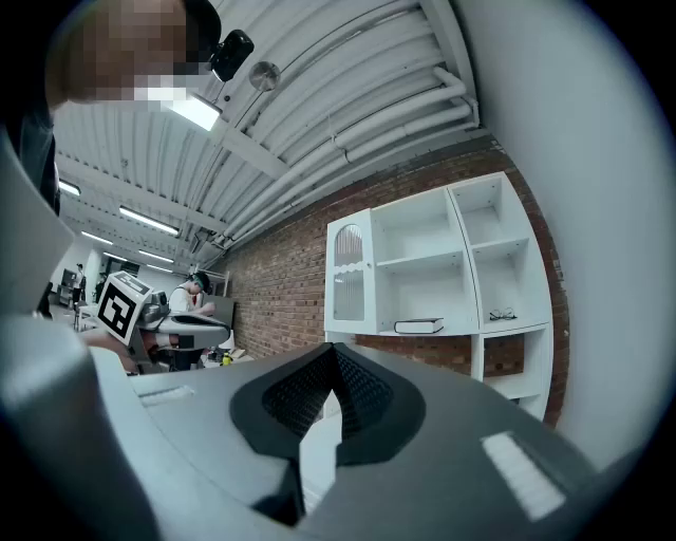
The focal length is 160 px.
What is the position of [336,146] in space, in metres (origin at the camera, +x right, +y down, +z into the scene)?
(-0.012, -0.908, 1.016)

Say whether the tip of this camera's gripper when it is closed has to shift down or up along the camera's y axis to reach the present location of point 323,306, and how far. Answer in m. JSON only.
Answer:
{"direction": "down", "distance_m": 0.254}

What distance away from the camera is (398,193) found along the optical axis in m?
1.102

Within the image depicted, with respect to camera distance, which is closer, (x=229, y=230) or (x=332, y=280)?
(x=332, y=280)

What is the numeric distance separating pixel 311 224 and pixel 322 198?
0.322 metres

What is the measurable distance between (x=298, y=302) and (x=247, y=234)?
1.578 m

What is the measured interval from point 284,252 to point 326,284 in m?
1.118

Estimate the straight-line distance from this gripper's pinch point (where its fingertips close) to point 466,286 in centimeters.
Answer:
73.4

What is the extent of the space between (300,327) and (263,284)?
34.88 inches

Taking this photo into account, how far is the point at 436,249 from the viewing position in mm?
798

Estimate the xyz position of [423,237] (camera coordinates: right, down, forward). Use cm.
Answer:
(49.5, -18.4, 85.9)

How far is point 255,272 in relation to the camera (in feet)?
7.058

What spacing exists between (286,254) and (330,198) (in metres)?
0.778

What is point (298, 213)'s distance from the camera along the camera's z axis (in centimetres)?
185.1

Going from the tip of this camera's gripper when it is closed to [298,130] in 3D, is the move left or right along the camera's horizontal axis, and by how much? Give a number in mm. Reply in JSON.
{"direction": "left", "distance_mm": 366}

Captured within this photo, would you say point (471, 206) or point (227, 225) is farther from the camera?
point (227, 225)

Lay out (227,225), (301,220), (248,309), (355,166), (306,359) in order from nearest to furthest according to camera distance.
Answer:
(306,359), (355,166), (301,220), (248,309), (227,225)

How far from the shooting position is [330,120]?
1.013 metres

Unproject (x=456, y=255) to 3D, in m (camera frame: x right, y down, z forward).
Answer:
(0.499, -0.057, 0.581)

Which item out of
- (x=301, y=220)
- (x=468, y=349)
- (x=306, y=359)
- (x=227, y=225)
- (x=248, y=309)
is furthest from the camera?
(x=227, y=225)

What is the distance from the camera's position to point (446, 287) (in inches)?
28.92

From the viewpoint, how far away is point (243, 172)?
5.407 ft

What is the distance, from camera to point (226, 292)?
107.95 inches

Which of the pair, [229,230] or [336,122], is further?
[229,230]

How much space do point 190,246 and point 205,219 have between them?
4.660 feet

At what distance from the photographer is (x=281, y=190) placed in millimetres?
1673

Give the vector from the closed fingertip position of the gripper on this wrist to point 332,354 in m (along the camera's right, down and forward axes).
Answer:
(0.003, 0.002, -0.012)
